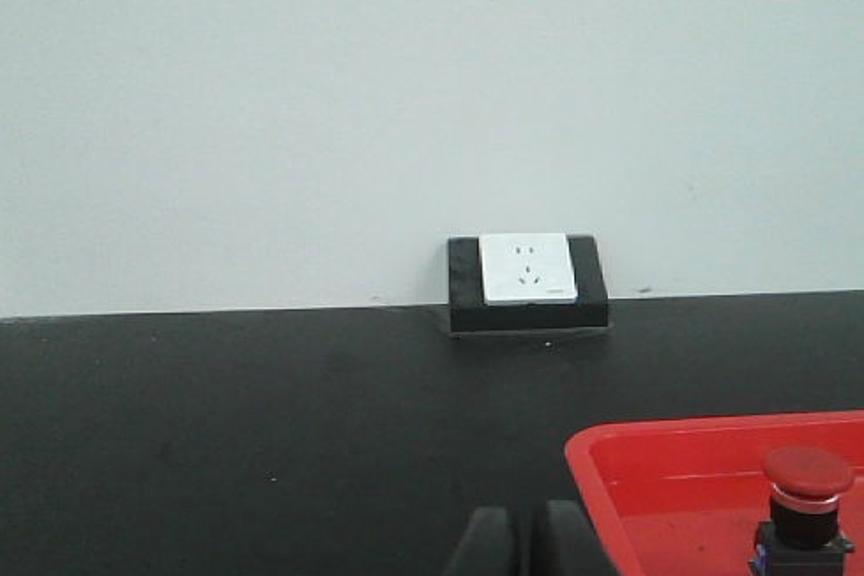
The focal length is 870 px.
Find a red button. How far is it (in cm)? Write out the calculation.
Location: (803, 470)
Edge pixels: (765, 472), (852, 472)
Size in the image = 852 - 765 = 87 px
Physical size ~ 3.8 cm
Depth = focal length * physical size / size in the image = 870 * 3.8 / 87 = 38.0 cm
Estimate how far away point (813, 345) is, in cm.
77.0
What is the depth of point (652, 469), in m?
0.529
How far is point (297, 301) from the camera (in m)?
0.866
